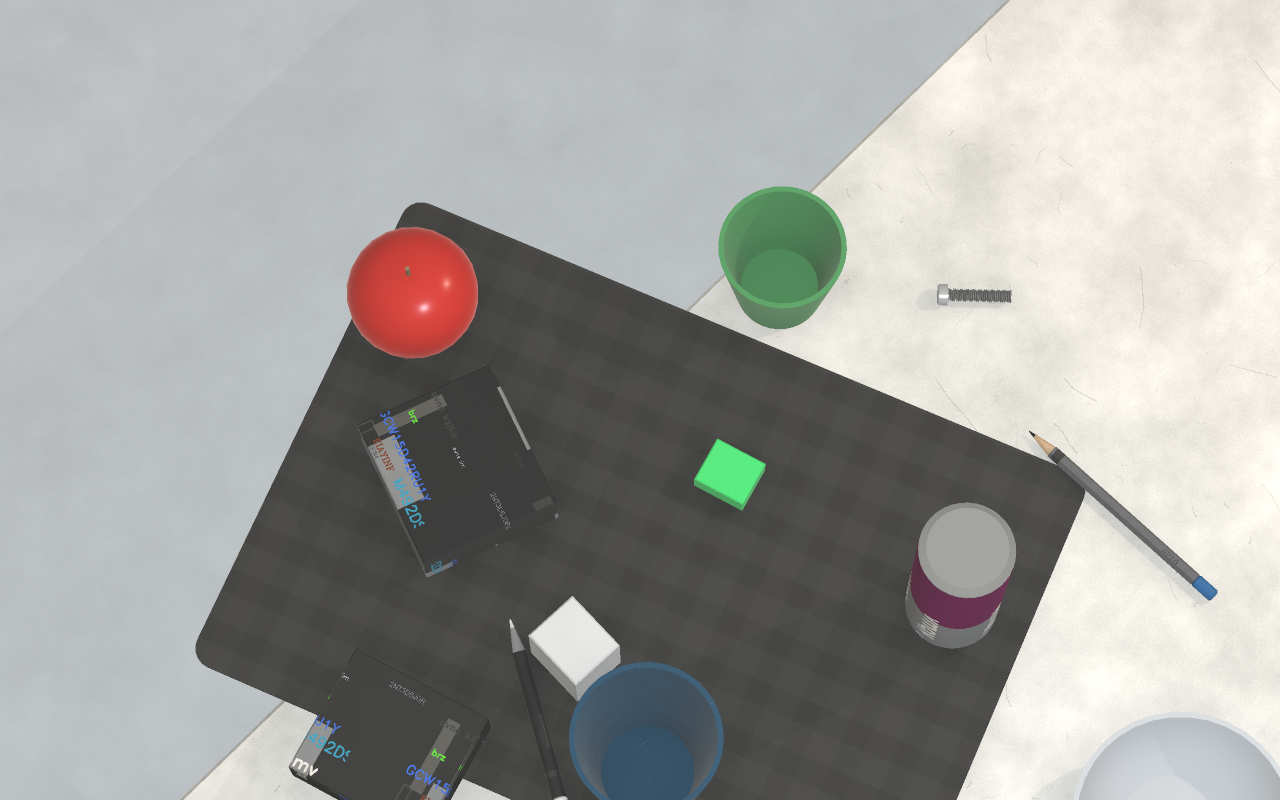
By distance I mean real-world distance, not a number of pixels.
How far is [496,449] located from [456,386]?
4.4 centimetres

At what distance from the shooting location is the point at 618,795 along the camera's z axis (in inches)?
86.45

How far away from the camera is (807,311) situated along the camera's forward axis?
7.338 feet

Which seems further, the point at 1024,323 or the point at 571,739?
the point at 1024,323

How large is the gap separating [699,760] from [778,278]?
29.7cm

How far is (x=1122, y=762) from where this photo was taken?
2.19 metres

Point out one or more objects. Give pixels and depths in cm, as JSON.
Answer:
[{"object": "can", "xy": [959, 574], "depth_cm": 209.6}, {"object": "pencil", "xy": [1127, 519], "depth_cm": 223.7}]

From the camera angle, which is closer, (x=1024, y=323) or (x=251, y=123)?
(x=1024, y=323)

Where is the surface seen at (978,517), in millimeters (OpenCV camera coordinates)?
(183, 64, 2105)

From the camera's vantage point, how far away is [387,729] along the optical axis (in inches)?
85.92

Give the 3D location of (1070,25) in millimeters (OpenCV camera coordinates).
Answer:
(258, -224, 2329)

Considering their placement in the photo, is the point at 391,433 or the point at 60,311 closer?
the point at 391,433

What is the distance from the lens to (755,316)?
2.26 meters

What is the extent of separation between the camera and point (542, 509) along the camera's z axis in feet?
7.26

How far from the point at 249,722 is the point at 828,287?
0.96 meters

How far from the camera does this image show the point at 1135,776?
2194 millimetres

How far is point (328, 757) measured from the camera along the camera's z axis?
2.18 m

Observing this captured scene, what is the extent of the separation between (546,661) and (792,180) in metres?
1.01
